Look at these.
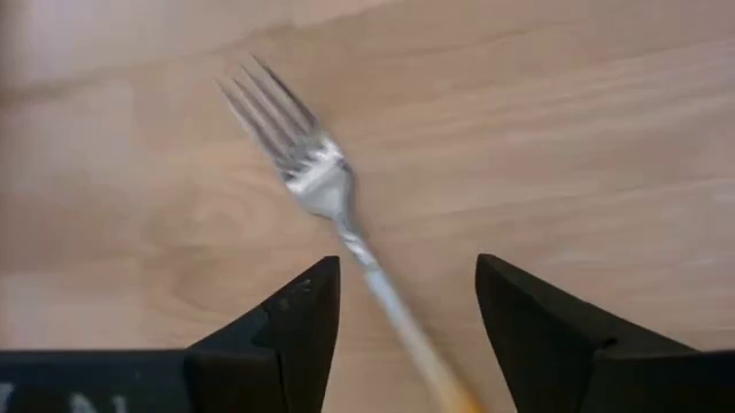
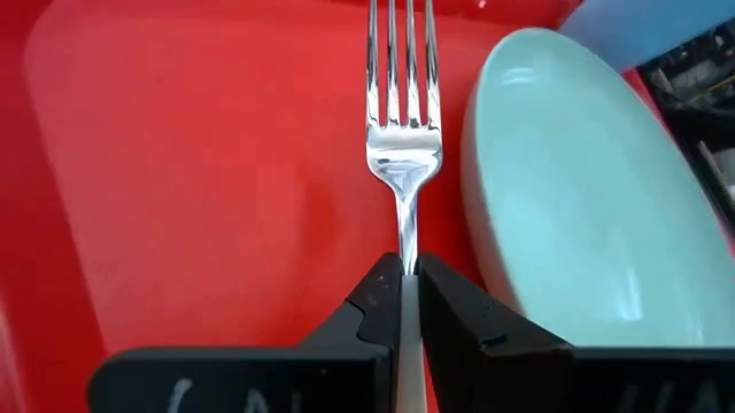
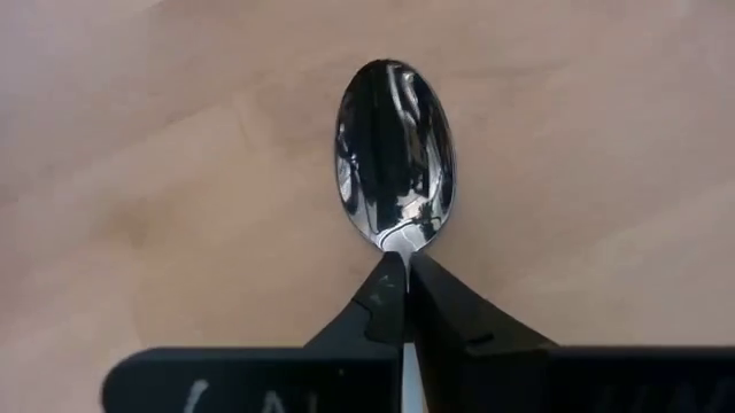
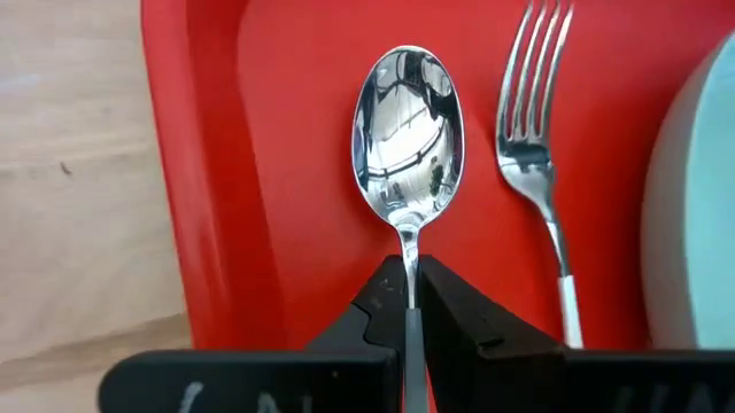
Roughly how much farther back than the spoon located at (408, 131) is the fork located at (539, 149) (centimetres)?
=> about 2.5 cm
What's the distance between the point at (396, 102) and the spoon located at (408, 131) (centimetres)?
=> about 1.0 cm
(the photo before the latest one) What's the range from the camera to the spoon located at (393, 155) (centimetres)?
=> about 11.2 cm
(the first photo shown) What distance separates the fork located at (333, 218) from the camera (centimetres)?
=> about 15.5 cm
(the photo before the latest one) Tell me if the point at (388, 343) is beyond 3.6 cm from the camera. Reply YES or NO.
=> YES
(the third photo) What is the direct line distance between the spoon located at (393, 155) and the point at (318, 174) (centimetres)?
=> about 2.5 cm
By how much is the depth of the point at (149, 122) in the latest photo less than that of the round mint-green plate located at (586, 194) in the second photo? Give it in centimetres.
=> 14.7 cm
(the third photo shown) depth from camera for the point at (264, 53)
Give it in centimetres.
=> about 12.6 cm
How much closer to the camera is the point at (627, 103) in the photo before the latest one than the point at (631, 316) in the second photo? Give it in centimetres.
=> 12.2 cm
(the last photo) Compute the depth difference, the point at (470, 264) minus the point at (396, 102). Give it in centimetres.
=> about 2.0 cm
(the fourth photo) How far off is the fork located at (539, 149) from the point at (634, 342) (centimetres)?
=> about 8.7 cm
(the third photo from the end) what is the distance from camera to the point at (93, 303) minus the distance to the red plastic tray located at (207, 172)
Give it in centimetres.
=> about -2.8 cm
